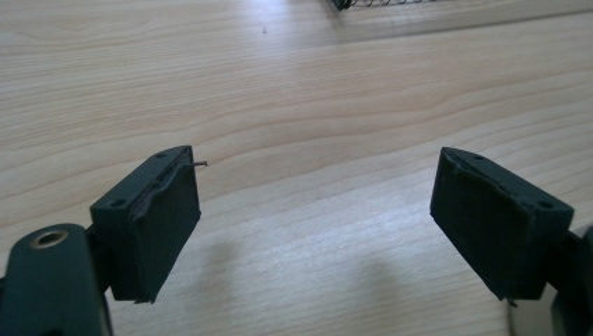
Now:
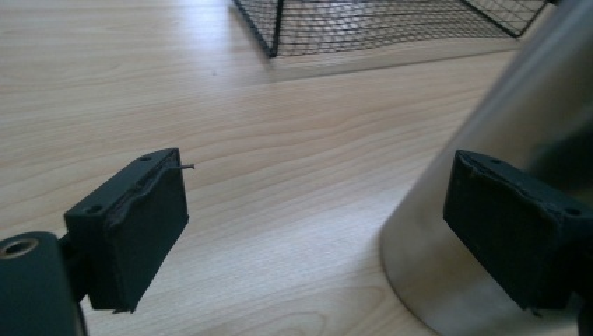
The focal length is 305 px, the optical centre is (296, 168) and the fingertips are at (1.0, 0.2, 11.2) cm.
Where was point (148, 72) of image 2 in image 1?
[183, 28]
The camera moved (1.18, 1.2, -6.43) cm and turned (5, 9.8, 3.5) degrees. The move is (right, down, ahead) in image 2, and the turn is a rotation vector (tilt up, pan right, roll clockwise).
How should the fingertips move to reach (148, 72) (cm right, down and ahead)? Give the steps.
Match in image 1: (183, 28)
Lens distortion: small
Without the rotation = (183, 28) rotated by (-5, -9.8, -3.5) degrees = (116, 58)
Shift in x = 116 − 148 = -32 px
Pixels from centre = 116 − 296 = -180 px
Depth = (focal length × move right − pixels from centre × move ahead) / shift = (305 × 1.18 − (-180) × (-6.43)) / (-32) = (359.9 − 1157.4) / (-32) = -797.5 / (-32) = 24.9 cm
Right of the camera = (x − centre x) × depth / focal length = (148 − 296) × 24.9 / 305 = -12.1 cm
Down from the camera = (y − centre y) × depth / focal length = (72 − 168) × 24.9 / 305 = -7.8 cm
From the fingertips = (right, down, depth) − fingertips = (-12.1, -7.8, 24.9) − (1.0, 0.2, 11.2) = (-13.1, -8.0, 13.7) cm
Between the fingers? no
